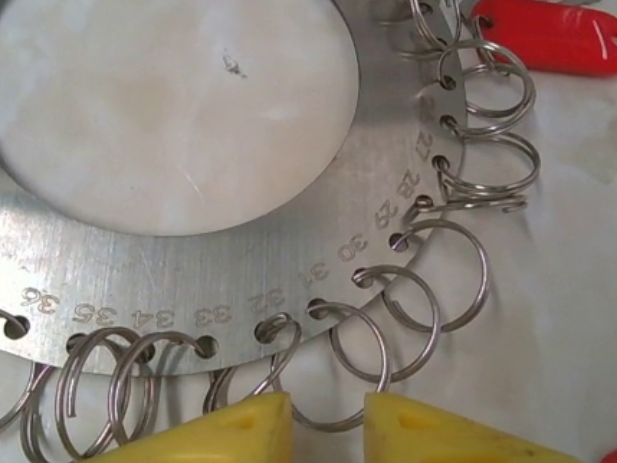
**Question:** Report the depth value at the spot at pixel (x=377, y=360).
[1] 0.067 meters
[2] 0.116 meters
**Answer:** [2]

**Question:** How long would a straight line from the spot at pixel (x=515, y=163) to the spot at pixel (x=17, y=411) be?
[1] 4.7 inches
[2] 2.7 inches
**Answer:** [1]

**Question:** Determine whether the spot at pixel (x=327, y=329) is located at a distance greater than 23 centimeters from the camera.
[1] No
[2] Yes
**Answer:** [1]

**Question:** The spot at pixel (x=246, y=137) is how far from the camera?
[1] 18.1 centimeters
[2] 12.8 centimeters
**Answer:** [2]

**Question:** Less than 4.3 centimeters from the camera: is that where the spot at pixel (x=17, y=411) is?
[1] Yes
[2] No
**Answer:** [2]

